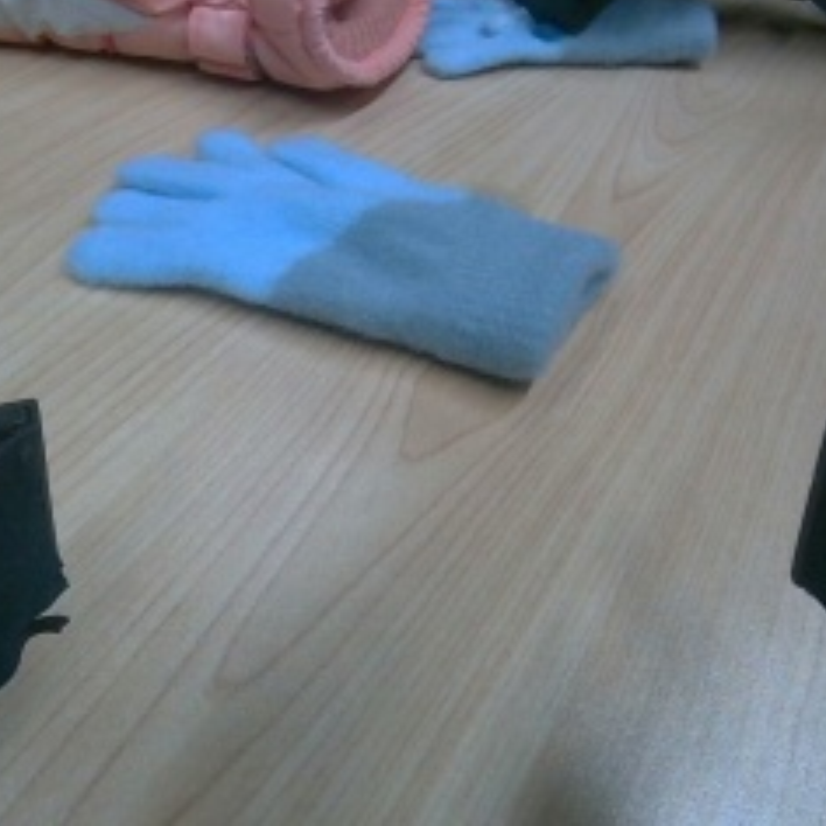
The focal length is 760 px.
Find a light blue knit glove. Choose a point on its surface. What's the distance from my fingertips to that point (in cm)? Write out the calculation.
Where the fingertips would meet: at (418, 457), depth ~ 11.4 cm
Light blue knit glove: at (656, 29), depth ~ 30.0 cm
Forward = object depth - fingertip depth = 30.0 - 11.4 = 18.6 cm
Right of the fingertips ~ 11.1 cm
Down from the fingertips ~ -15.7 cm
Total distance = sqrt(forward**2 + right**2 + down**2) = sqrt(18.6**2 + 11.1**2 + (-15.7)**2) = 26.8 cm
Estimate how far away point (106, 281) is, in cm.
19.1
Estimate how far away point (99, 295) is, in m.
0.190
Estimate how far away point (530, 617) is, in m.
0.134
